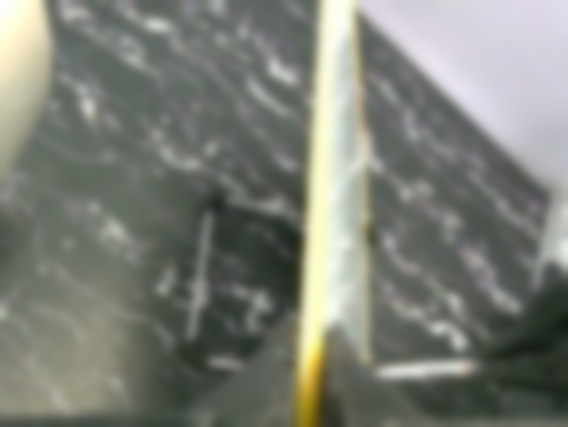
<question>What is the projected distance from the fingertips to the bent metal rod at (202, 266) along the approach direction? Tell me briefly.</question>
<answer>17.3 cm in the pointing direction.</answer>
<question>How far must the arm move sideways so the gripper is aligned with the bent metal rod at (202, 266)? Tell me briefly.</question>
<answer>Just about 9.2 cm to the left.</answer>
